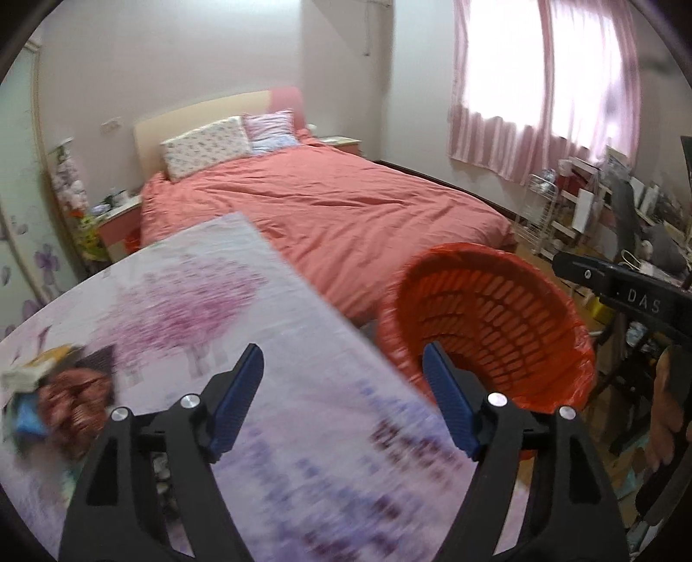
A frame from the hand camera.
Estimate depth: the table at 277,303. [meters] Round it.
0.26 m

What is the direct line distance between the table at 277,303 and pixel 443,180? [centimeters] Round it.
274 cm

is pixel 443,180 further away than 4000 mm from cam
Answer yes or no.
no

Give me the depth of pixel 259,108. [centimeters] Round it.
179 cm

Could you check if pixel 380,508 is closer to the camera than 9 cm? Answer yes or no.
no

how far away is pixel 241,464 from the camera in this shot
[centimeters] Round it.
14 cm

